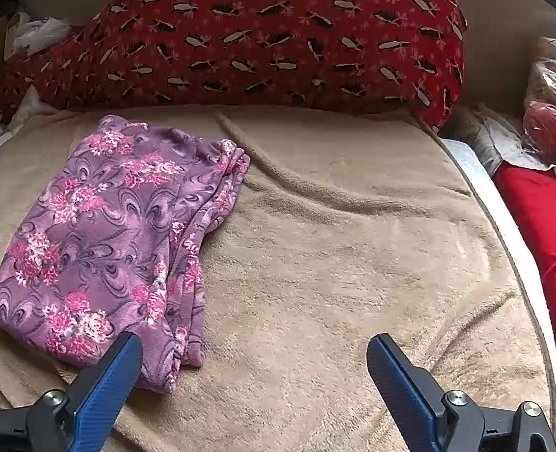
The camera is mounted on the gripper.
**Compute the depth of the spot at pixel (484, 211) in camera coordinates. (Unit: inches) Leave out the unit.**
12.7

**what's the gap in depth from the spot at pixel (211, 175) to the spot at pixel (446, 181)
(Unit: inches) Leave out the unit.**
2.6

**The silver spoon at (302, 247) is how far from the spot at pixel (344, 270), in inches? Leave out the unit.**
not visible

